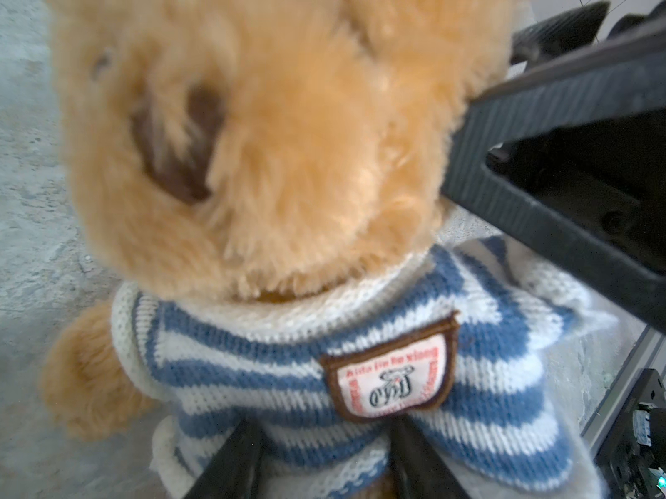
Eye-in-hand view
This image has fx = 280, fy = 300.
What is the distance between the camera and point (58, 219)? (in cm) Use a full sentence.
Point (58, 219) is at a depth of 12.5 centimetres.
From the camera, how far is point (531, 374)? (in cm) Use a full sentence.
Looking through the camera, point (531, 374) is about 7.4 centimetres away.
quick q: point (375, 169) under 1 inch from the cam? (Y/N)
N
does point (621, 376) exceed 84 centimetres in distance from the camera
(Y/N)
N
